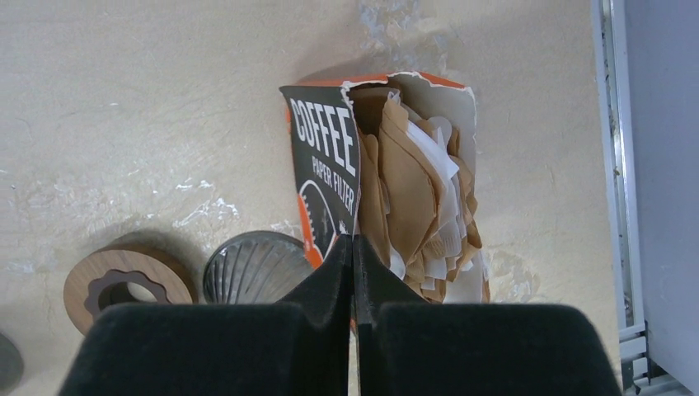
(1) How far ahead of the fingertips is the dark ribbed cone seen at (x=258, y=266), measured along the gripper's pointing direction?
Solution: Approx. 6.5 cm
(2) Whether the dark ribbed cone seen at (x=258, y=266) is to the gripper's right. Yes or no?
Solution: No
